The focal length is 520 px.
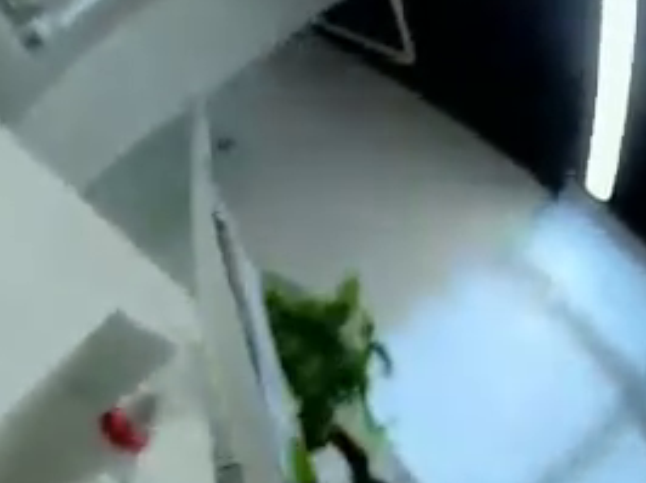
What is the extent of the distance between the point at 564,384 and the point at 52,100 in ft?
9.646

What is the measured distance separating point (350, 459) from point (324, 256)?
163.6cm

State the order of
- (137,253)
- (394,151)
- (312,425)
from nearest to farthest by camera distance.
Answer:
(312,425), (137,253), (394,151)

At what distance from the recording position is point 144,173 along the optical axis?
3441mm

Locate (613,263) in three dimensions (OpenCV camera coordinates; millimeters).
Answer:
(1535, 43, 2420)

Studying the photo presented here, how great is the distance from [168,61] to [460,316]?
207.2 cm

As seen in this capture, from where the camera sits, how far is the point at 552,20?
2.417 meters

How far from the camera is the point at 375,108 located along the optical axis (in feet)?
10.795

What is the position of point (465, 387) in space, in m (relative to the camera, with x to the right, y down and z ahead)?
(0.676, 0.653, 2.278)

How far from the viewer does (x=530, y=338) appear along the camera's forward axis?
2322 millimetres

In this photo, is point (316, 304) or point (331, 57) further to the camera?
point (331, 57)

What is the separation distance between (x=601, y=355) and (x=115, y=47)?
2.891 metres

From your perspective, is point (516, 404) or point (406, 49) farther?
point (406, 49)

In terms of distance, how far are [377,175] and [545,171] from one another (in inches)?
38.95

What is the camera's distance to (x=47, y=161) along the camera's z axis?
8.615 ft

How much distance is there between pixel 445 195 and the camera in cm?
283.3

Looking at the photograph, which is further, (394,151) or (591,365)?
(394,151)

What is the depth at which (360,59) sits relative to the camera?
3.586 meters

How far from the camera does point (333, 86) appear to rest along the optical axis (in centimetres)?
348.9

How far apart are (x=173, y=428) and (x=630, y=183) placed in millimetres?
2747

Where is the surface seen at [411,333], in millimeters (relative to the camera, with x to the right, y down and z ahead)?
(438, 439, 2471)

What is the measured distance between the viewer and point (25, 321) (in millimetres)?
506

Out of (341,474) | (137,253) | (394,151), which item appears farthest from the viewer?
(394,151)
